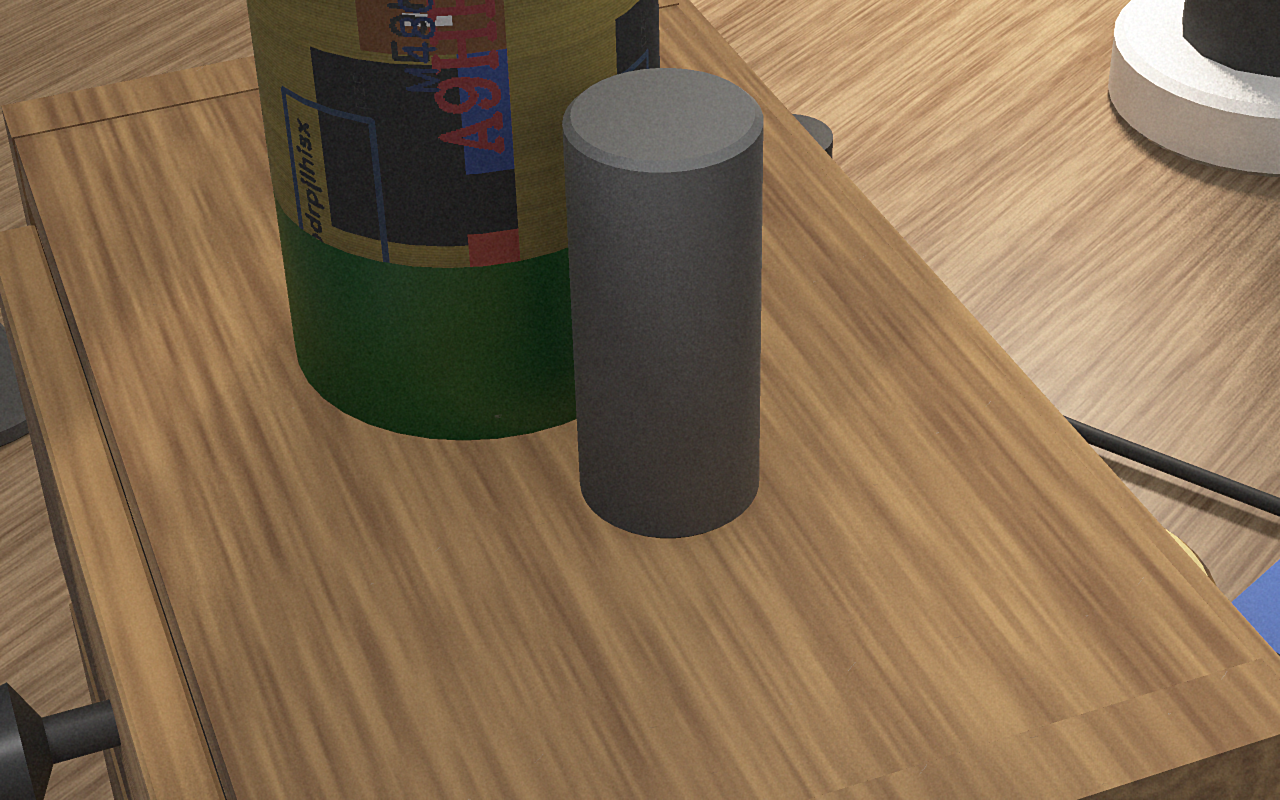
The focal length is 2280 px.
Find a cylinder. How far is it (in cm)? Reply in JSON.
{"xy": [666, 297], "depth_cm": 38.2}
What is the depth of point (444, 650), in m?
0.39
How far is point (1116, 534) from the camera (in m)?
0.41
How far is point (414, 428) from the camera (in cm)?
44.0
